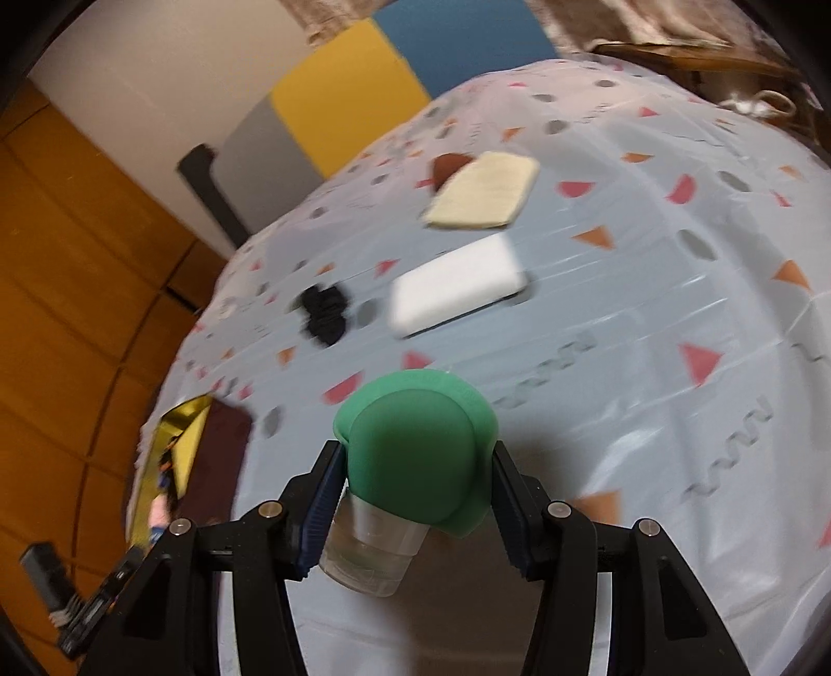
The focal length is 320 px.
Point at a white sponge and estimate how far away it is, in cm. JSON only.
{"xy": [457, 286], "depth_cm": 21.4}
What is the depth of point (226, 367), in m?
0.417
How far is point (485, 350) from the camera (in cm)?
19.8
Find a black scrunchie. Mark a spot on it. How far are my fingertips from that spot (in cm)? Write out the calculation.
Where the fingertips would meet: at (415, 451), depth ≈ 12.9 cm
Black scrunchie: at (322, 312), depth ≈ 28.9 cm
Ahead = object depth − fingertip depth = 28.9 − 12.9 = 16.0 cm
Right of the fingertips ≈ -8.5 cm
Down from the fingertips ≈ -8.3 cm
Straight-line distance = √(ahead² + right² + down²) = √(16.0² + (-8.5)² + (-8.3)²) = 19.9 cm
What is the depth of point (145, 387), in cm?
90.4
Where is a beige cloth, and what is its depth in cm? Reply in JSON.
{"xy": [483, 193], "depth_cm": 26.5}
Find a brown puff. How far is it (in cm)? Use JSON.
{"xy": [450, 167], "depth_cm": 32.1}
